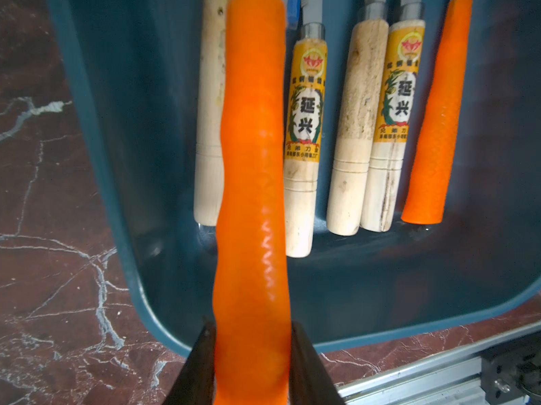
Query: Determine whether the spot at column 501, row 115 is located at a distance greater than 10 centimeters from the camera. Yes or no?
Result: yes
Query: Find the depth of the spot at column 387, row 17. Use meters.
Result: ~0.157 meters
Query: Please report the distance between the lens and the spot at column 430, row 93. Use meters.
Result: ~0.176 meters
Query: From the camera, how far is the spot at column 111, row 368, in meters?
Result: ~0.192 meters
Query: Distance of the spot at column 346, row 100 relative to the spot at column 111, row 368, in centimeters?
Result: ~28.0 centimeters
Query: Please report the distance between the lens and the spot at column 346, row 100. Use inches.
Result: ~6.1 inches
